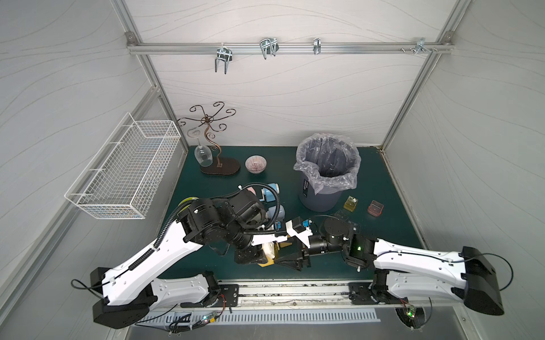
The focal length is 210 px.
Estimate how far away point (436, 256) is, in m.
0.471
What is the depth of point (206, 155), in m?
0.906
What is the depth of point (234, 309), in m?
0.729
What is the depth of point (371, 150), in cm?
124.1
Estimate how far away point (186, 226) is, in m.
0.403
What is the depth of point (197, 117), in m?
0.908
